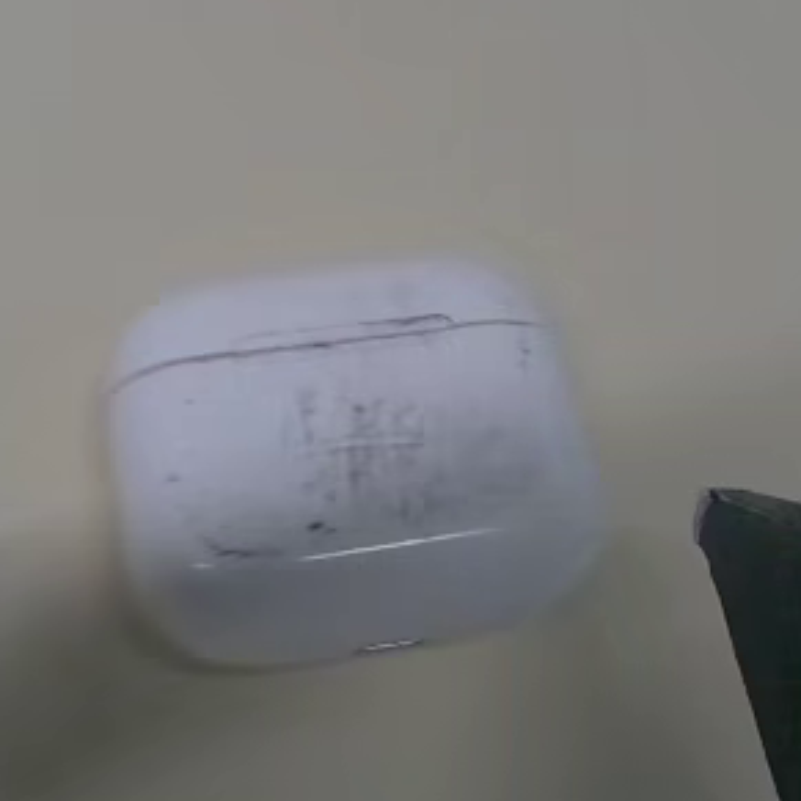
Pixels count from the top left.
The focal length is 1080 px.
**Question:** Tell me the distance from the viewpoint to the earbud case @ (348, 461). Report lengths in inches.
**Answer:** 4 inches

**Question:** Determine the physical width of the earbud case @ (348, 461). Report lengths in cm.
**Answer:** 5 centimeters

